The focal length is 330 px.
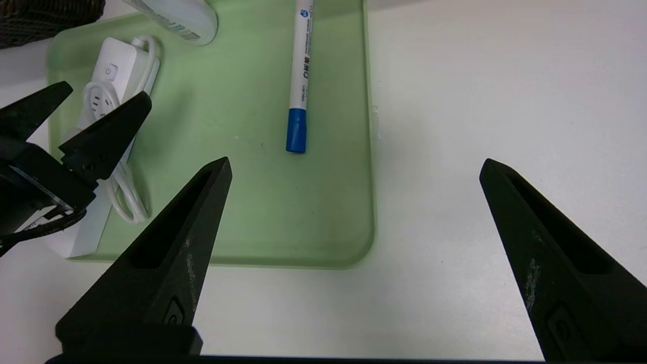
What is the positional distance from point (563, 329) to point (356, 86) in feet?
0.842

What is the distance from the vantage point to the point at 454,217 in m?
0.271

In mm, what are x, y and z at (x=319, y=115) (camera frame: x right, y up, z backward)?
(-6, 67, -308)

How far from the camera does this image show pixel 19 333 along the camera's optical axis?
40.7cm

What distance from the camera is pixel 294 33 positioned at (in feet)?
0.984

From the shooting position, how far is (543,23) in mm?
261

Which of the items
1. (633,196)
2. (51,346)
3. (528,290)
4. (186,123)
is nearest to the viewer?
(528,290)

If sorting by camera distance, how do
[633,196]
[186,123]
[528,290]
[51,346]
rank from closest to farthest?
[528,290], [633,196], [186,123], [51,346]

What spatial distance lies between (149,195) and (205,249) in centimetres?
29.9

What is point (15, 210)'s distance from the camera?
0.227 metres

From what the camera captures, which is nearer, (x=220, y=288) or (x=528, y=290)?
(x=528, y=290)

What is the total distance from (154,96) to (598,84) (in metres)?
0.415

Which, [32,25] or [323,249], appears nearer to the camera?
[323,249]

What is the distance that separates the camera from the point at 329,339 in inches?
11.66

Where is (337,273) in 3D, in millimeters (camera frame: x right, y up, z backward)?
(11, -78, -296)

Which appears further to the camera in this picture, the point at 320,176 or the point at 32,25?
the point at 32,25

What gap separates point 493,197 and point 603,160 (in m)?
0.196

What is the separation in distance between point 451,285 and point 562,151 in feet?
0.445

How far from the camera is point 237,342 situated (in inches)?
12.63

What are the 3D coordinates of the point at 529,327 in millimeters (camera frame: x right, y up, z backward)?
(157, -109, -252)

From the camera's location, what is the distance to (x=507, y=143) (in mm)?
263

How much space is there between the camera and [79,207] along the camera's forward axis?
0.243 m

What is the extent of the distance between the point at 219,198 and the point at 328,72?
226mm
